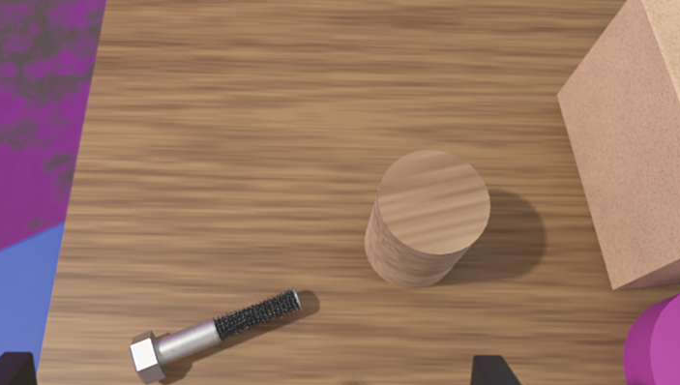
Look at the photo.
(1) depth from camera for the bolt seen at [203, 336]
Solution: about 21.2 centimeters
(2) Could you estimate how far the spot at [367, 43] is from the camera?
Solution: about 27.8 centimeters
(3) Quick one: depth of the box seen at [654, 136]?
Solution: about 20.5 centimeters
(4) camera to the cylinder seen at [425, 218] distance pls
Solution: about 19.5 centimeters
